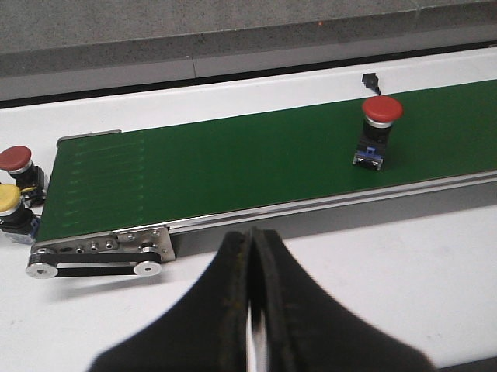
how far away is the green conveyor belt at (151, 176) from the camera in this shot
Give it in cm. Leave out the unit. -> 42.8
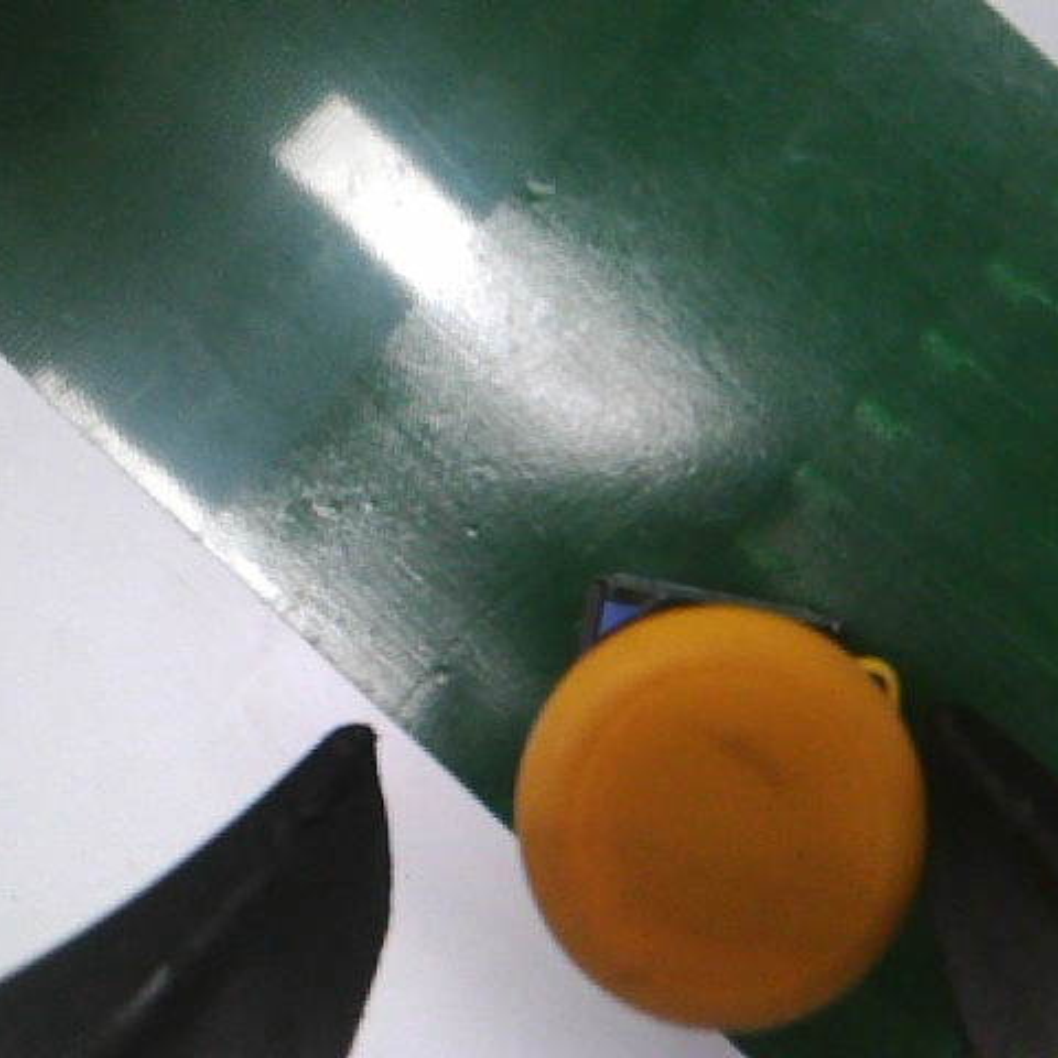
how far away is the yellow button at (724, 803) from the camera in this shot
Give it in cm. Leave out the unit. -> 10.7
